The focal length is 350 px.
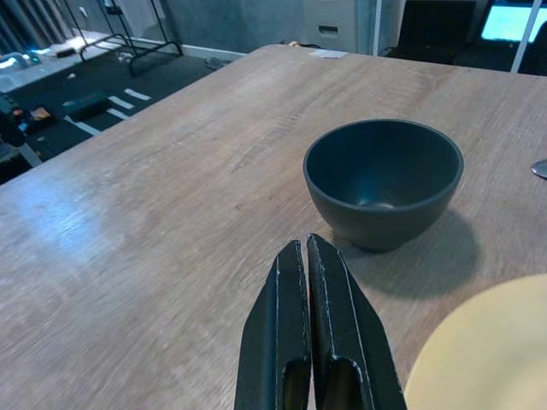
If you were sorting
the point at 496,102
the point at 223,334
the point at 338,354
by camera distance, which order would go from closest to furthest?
1. the point at 338,354
2. the point at 223,334
3. the point at 496,102

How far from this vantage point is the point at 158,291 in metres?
0.27

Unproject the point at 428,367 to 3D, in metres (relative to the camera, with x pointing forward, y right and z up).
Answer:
(0.177, 0.078, -0.084)

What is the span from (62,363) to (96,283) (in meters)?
0.07

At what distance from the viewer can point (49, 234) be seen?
34.6 cm

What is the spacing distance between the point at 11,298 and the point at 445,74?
1.744 ft

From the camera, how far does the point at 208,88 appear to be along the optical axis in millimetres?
565

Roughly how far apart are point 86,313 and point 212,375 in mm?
119

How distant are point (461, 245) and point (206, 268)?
193 millimetres

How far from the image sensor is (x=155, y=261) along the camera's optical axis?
0.29 meters

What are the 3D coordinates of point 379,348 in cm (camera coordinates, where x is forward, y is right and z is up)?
(6.7, 2.0, -2.8)

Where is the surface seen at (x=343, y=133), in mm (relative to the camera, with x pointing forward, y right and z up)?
(271, 52, 54)

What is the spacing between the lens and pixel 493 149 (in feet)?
1.05

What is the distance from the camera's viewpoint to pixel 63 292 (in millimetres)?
284

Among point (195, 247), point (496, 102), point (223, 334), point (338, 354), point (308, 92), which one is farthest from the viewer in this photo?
point (308, 92)

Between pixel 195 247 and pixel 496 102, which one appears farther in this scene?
pixel 496 102

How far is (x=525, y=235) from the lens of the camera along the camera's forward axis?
24.7 centimetres

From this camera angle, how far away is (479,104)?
0.38 metres

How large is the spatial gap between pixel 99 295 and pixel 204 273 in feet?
0.28

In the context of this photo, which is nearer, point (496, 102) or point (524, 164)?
point (524, 164)

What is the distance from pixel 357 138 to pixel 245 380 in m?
0.24

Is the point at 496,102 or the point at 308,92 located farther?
the point at 308,92

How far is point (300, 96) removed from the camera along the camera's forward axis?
1.581 ft
